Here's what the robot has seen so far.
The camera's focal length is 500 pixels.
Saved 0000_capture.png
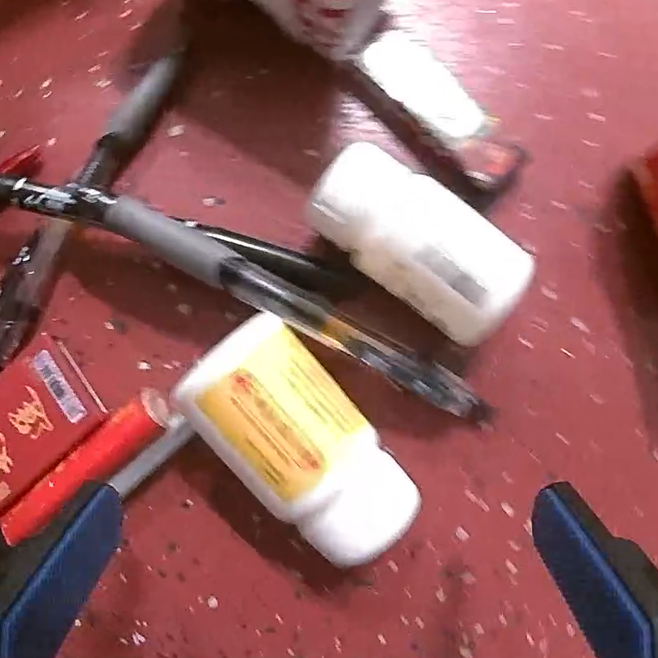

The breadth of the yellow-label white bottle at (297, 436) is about 3.4 cm.
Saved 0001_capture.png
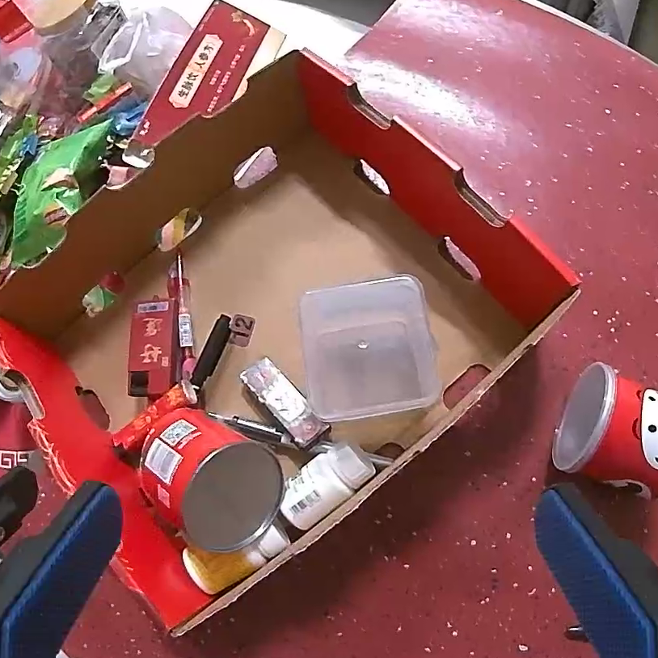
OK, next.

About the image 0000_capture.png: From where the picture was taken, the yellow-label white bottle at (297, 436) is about 11.4 cm away.
